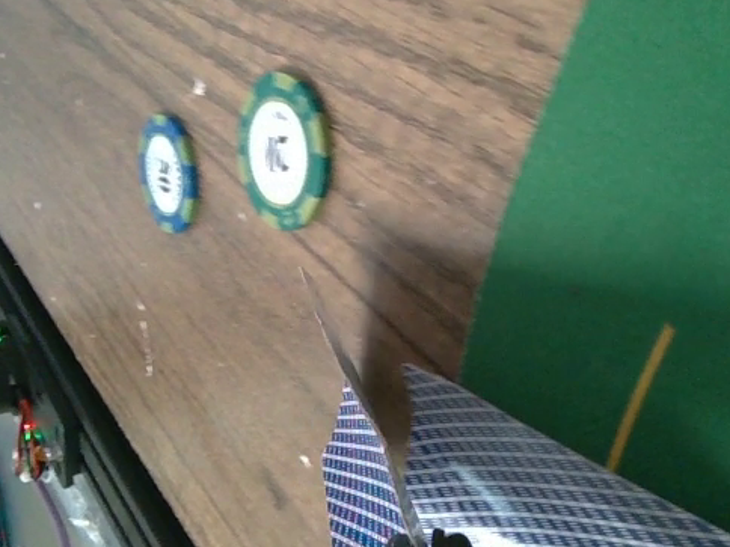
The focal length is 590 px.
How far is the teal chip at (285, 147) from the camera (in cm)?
14.8
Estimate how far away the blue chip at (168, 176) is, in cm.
19.3
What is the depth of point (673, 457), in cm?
9.6
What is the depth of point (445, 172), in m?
0.119
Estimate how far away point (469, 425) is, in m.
0.119
